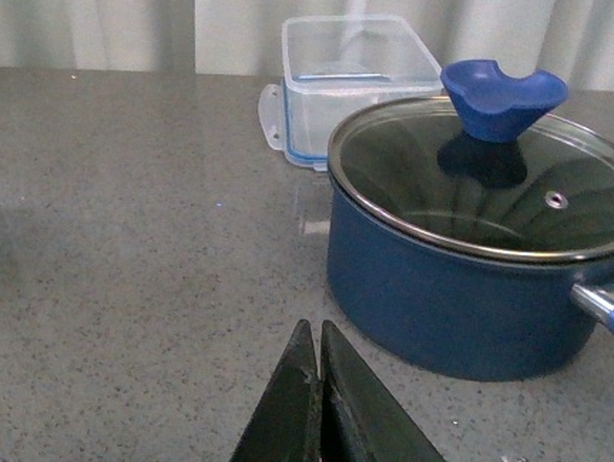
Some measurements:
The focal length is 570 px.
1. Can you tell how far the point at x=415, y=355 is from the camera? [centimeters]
about 30.1 cm
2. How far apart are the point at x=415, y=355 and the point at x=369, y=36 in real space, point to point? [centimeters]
about 43.2 cm
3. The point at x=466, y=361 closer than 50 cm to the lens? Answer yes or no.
yes
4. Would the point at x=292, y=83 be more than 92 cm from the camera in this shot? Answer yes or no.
no
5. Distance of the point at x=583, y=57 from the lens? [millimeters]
about 670 mm
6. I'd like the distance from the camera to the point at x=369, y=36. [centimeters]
about 63.0 cm
